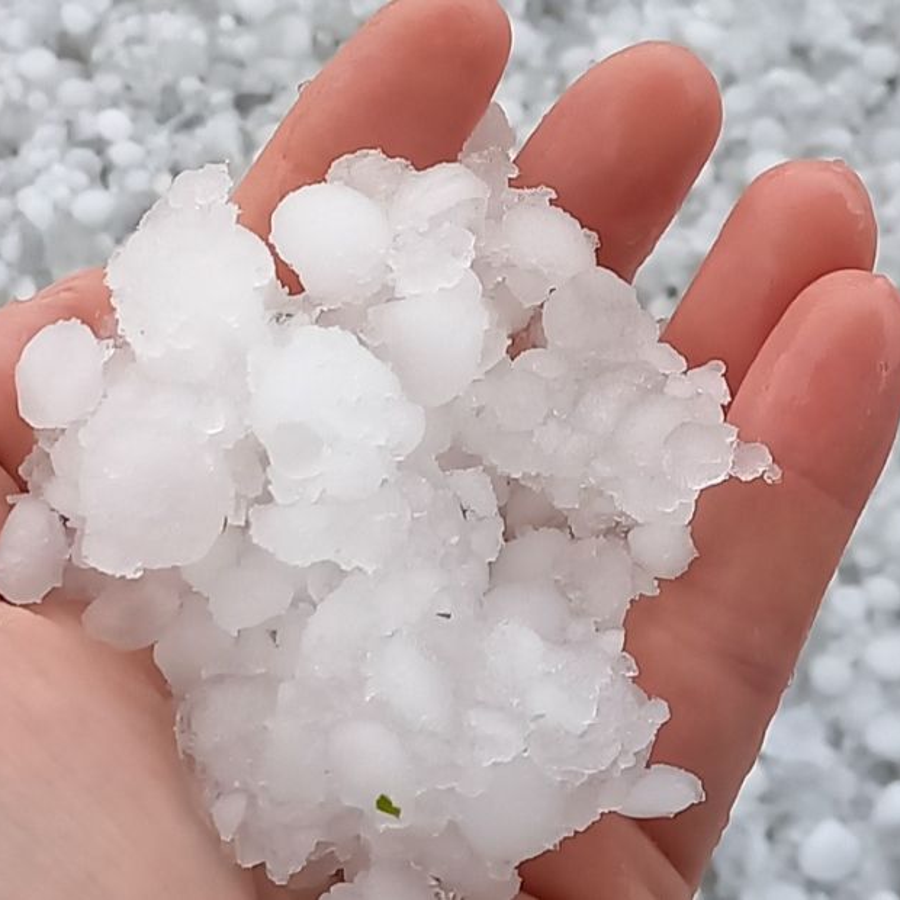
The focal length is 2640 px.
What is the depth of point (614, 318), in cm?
26.2
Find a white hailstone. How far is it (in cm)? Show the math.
Location: (331, 243)
Edges: (293, 192), (372, 293)
Apparent size = sqrt((372 - 293)**2 + (293 - 192)**2) = 128 px
Real size ~ 1.2 cm
Depth = focal length * real size / apparent size = 2640 * 1.2 / 128 = 24.8 cm
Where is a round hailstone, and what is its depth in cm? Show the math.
Location: (433, 340)
Edges: (386, 360), (491, 315)
Apparent size = sqrt((491 - 386)**2 + (360 - 315)**2) = 114 px
Real size ~ 1.1 cm
Depth = focal length * real size / apparent size = 2640 * 1.1 / 114 = 25.5 cm
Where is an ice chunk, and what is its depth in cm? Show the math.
Location: (192, 282)
Edges: (183, 378), (203, 169)
Apparent size = sqrt((203 - 183)**2 + (378 - 169)**2) = 210 px
Real size ~ 2.0 cm
Depth = focal length * real size / apparent size = 2640 * 2.0 / 210 = 25.1 cm
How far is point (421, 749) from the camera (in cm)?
23.8
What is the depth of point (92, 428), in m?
0.25
